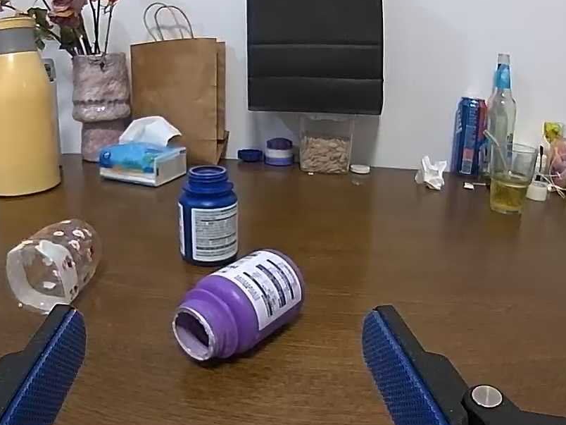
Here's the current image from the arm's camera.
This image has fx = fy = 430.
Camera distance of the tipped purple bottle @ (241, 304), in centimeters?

29.4 centimeters

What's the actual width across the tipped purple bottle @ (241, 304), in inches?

2.4 inches

